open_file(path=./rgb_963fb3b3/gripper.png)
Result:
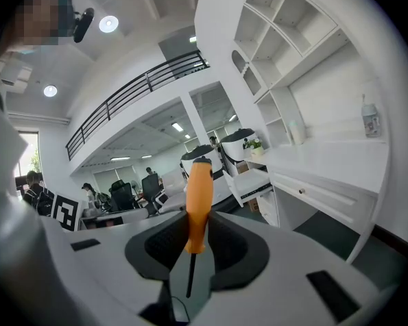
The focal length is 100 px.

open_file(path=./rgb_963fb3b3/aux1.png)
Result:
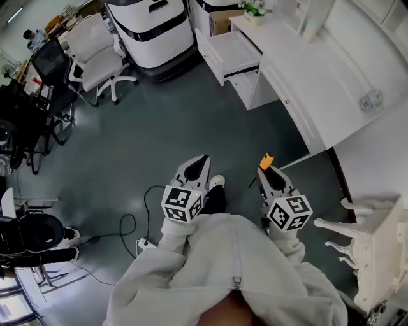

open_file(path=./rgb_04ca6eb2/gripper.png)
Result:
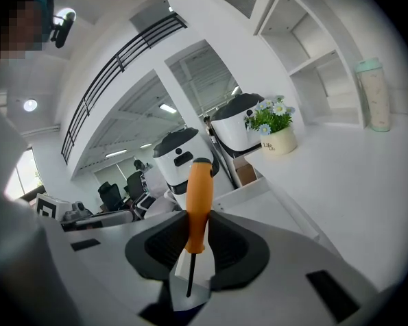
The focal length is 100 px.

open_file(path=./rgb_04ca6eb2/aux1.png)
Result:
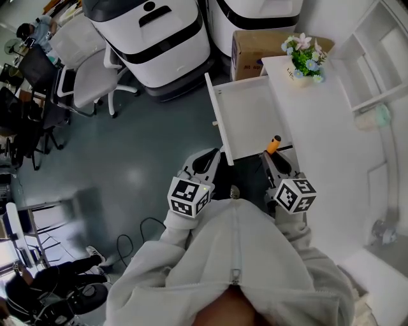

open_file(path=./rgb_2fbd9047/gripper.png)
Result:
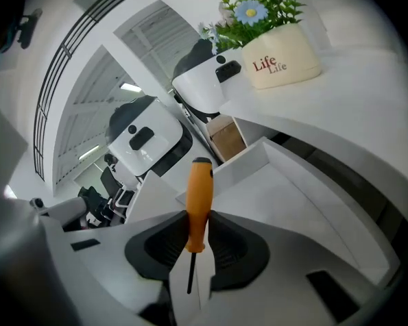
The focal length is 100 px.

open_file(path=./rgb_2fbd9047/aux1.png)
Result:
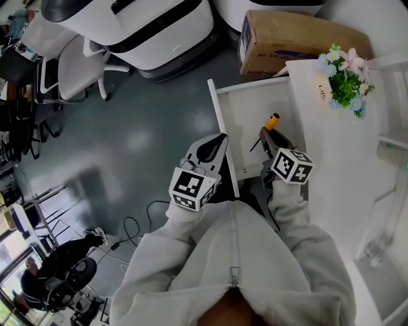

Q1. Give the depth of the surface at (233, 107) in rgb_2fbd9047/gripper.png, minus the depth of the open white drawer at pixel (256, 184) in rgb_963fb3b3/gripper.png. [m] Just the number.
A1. -0.51

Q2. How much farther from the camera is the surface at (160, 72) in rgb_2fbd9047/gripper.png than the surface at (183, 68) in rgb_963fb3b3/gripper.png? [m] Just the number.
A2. 0.54

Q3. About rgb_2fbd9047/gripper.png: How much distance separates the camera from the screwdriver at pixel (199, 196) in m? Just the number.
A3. 0.10

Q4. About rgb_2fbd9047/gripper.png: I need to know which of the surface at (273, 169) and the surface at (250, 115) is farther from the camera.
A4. surface at (273, 169)

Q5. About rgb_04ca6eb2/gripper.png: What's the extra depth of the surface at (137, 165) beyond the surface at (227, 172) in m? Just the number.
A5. 0.85

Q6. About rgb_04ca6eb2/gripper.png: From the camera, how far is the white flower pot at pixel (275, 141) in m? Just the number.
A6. 0.29

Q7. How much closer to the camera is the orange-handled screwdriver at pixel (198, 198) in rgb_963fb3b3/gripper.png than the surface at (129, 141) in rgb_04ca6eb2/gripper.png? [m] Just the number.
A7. 3.88

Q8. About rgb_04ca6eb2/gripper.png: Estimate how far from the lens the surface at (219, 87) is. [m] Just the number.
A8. 3.82

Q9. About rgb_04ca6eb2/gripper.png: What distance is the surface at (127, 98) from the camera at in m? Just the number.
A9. 1.50

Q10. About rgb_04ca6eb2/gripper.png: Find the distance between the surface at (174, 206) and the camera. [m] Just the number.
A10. 1.17

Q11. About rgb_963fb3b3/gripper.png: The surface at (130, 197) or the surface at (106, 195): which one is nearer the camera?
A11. surface at (130, 197)

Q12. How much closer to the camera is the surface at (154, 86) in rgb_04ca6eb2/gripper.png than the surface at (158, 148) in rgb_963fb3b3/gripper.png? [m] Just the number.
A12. 2.90

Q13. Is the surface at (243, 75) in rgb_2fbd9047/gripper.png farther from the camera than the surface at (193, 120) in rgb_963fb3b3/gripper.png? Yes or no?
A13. no

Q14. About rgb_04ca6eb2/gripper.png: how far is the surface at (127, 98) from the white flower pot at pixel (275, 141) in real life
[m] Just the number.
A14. 2.37

